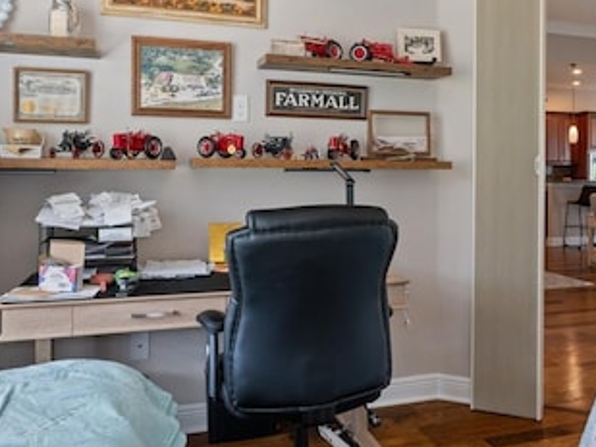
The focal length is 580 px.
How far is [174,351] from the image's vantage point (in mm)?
2720

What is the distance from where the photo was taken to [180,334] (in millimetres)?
2718

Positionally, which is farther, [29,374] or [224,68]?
[224,68]

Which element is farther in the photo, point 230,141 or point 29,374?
point 230,141

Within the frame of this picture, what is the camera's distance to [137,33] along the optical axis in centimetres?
258

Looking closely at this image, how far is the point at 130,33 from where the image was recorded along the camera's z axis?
101 inches

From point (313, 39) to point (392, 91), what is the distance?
1.57 ft

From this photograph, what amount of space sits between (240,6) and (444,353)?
1.97 meters

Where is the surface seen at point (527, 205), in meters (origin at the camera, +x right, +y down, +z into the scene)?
(1.09, -0.09, 2.59)

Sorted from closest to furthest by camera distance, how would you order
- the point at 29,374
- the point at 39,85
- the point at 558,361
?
the point at 29,374, the point at 39,85, the point at 558,361

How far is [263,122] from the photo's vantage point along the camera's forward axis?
271 centimetres

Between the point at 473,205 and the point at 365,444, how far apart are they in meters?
1.20

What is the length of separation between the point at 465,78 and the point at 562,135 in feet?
26.7

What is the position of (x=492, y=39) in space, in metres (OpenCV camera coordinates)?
(0.94, -0.89, 2.62)

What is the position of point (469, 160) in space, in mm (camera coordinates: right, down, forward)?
(864, -315, 2779)

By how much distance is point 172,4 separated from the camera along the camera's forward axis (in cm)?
259

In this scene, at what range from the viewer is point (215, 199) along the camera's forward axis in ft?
8.88

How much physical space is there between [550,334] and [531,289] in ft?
5.29

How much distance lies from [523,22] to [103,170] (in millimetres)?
1991

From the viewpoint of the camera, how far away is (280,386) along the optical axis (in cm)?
168

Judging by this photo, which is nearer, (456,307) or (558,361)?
(456,307)

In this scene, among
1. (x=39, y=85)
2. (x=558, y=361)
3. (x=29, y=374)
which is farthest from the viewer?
(x=558, y=361)

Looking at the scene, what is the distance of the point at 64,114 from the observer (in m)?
2.55
